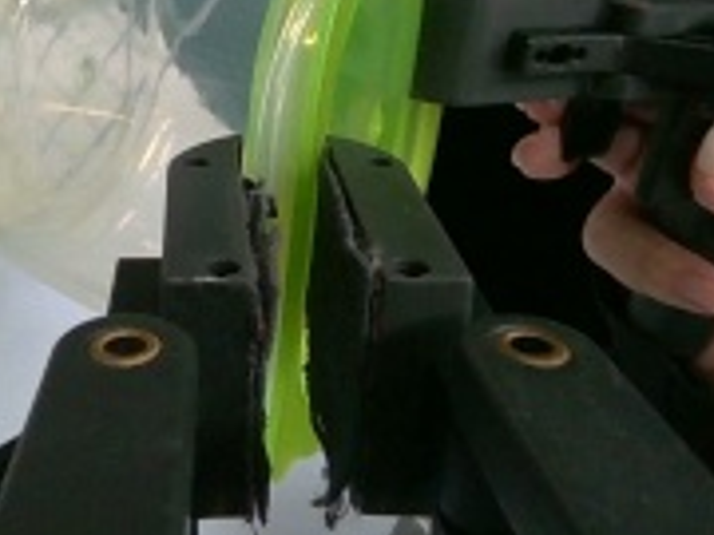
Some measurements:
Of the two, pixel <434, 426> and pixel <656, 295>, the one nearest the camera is pixel <434, 426>.
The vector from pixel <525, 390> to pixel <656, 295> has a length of 20.9 centimeters.
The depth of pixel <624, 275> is 27.2 centimeters.
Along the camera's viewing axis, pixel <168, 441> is 6.1 centimeters out.
